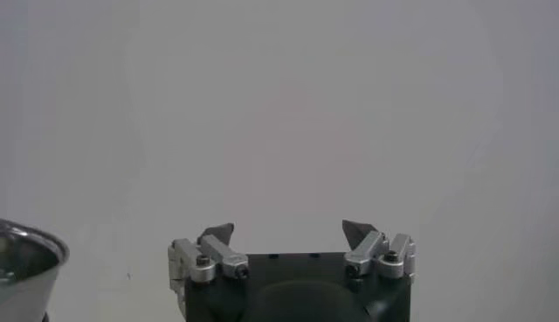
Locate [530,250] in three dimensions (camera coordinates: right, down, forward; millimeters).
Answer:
(407, 141, 472)

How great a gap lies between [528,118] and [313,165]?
0.387 m

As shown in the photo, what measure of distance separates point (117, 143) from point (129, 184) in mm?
79

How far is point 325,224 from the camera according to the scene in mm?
499

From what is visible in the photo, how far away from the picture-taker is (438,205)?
1.613 ft

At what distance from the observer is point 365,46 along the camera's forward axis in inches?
21.22

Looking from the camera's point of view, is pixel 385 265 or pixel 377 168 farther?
pixel 377 168

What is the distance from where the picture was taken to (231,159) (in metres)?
0.525

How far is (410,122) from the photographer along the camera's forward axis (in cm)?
51.4

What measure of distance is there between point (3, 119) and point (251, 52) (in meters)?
0.448

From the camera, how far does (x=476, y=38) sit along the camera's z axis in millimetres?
530

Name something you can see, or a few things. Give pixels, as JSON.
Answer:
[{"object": "steamer", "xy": [26, 267]}]

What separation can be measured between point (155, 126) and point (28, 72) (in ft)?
0.758

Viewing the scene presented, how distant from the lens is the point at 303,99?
0.531 metres

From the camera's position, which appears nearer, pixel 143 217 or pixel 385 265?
pixel 385 265

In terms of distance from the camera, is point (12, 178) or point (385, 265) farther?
point (12, 178)

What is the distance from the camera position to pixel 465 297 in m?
0.468

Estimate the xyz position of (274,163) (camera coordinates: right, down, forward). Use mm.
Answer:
(-14, -2, 519)
